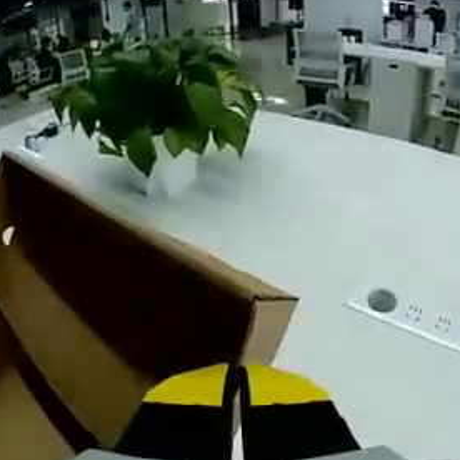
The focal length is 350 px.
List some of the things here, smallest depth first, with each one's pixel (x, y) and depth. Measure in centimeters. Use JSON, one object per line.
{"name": "green potted plant", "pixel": [159, 105], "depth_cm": 54.1}
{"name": "white office chair", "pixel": [320, 64], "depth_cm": 292.3}

